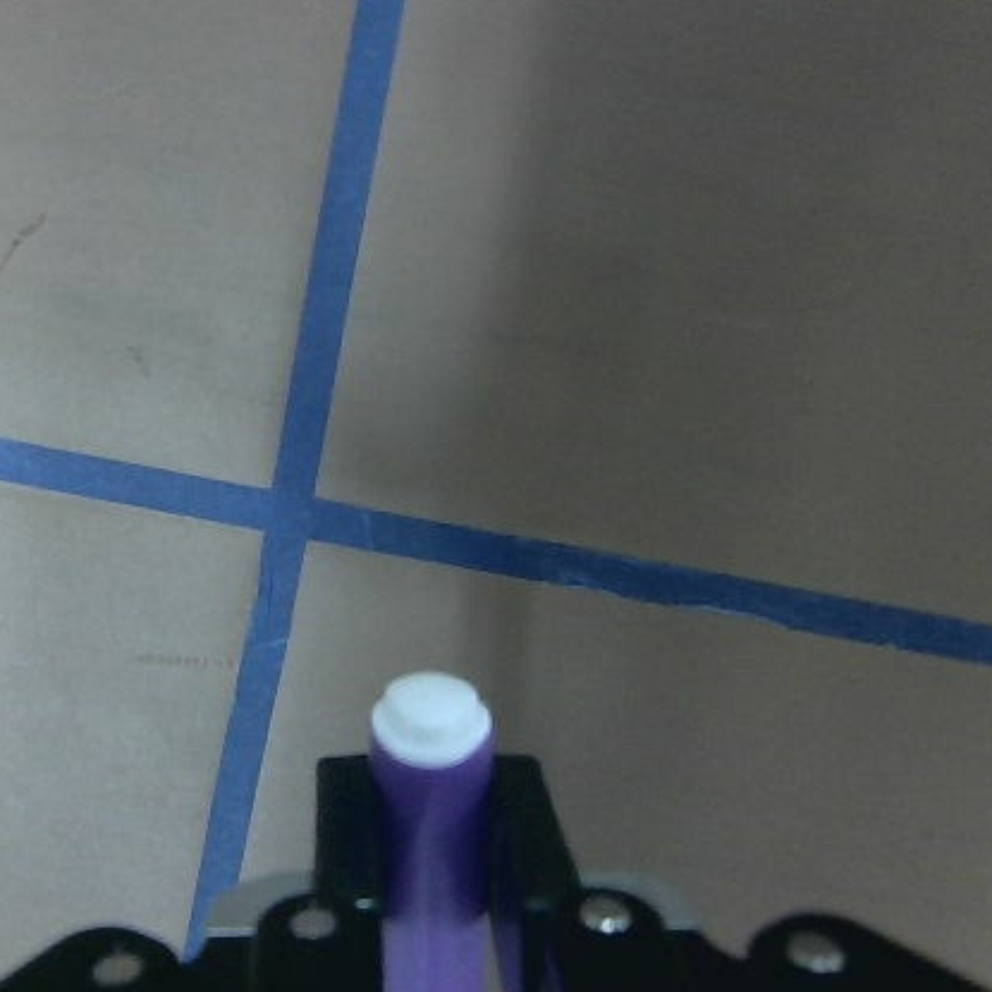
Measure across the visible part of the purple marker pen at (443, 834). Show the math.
Actual size ≈ 1.3 cm
Opposite edges: (383, 834), (486, 834)
Apparent size = 486 − 383 = 103 px
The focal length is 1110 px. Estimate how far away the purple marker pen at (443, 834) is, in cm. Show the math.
Depth = focal length × actual size / apparent size = 1110 × 1.3 / 103 = 14.0 cm
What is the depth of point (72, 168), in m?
0.244
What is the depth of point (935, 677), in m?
0.263
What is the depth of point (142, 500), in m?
0.257
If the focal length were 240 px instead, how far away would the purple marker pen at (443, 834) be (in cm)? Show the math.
Depth = focal length × actual size / apparent size = 240 × 1.3 / 103 = 3.0 cm
